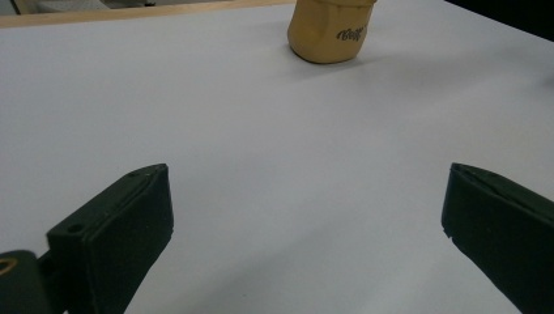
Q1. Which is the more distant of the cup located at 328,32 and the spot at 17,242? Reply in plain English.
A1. Of the pair the cup located at 328,32 and the spot at 17,242, the one farther out is the cup located at 328,32.

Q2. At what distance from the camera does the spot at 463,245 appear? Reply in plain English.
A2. The distance between the lens and the spot at 463,245 is 8.3 centimeters.

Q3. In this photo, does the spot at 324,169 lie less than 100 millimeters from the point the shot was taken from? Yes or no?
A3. No.

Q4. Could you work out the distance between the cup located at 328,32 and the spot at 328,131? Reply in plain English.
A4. The Euclidean distance from the cup located at 328,32 to the spot at 328,131 measures 11.5 centimeters.

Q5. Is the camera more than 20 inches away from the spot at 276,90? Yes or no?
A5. No.

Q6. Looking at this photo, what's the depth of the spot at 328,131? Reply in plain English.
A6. The camera sees the spot at 328,131 at a depth of 22.2 centimeters.

